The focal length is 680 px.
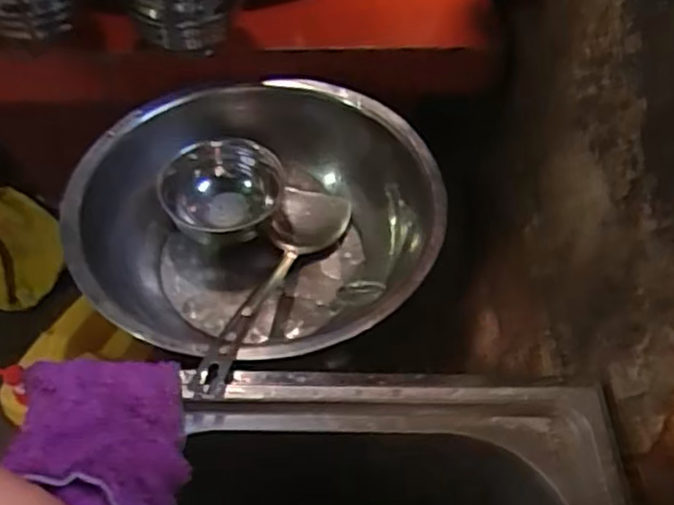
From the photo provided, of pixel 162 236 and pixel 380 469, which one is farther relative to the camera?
pixel 162 236

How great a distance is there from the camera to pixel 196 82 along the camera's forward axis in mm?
811

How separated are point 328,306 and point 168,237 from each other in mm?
201

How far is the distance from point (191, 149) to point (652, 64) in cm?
48.2

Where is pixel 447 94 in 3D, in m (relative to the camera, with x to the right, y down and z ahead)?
(0.140, -0.200, 0.854)

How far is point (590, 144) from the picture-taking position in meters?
0.621

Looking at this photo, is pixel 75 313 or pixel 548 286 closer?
pixel 548 286

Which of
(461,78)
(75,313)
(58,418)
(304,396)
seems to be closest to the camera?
(58,418)

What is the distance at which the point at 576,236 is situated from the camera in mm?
667

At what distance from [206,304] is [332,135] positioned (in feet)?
0.890

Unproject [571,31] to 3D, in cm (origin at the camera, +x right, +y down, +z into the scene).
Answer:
(22.7, -21.4, 65.5)

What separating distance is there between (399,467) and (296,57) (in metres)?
0.478

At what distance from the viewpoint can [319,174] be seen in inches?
32.08

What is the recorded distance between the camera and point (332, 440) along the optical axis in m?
0.597

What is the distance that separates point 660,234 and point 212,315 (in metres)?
0.439

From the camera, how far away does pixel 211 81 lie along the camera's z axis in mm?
814

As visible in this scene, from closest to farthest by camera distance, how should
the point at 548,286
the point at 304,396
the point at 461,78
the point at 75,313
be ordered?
the point at 304,396 → the point at 548,286 → the point at 461,78 → the point at 75,313

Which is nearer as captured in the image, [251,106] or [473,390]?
[473,390]

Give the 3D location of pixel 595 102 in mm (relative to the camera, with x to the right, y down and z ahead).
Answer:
(232, -135, 607)

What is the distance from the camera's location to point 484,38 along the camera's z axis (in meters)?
0.898

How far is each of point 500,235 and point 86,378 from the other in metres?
0.643

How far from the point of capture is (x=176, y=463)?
53.2 centimetres

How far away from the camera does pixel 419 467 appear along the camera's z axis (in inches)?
23.26
